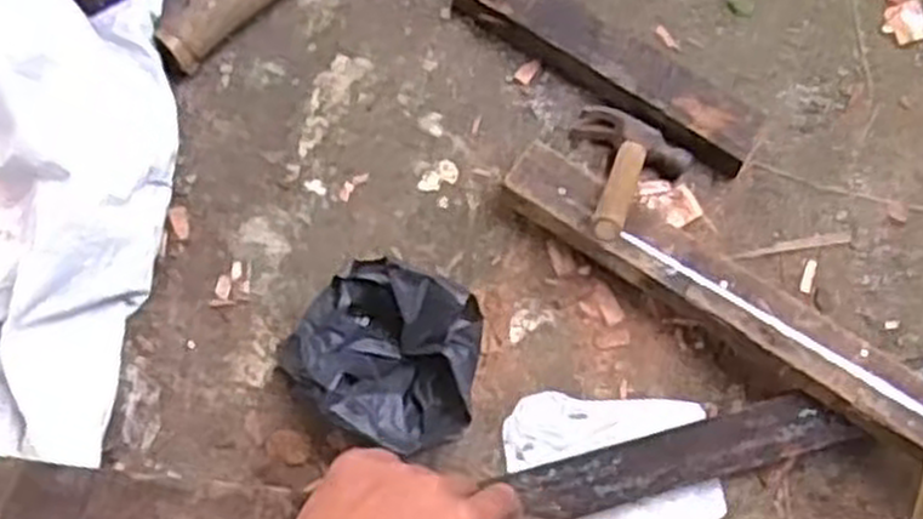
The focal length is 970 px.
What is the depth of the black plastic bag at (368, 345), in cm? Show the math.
Opposite edges: (278, 357), (480, 357)
Real size parallel to the image plane ≈ 19.3 cm
Size in pixels = 480 - 278 = 202 px
Distance = focal length × real size / size in pixels = 970 × 19.3 / 202 = 92.7 cm
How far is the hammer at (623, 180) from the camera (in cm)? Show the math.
Opposite edges: (595, 233), (685, 150)
Real size parallel to the image plane ≈ 12.1 cm
Size in pixels = √((685 - 595)² + (233 - 150)²) = 122 px
Distance = focal length × real size / size in pixels = 970 × 12.1 / 122 = 96.2 cm
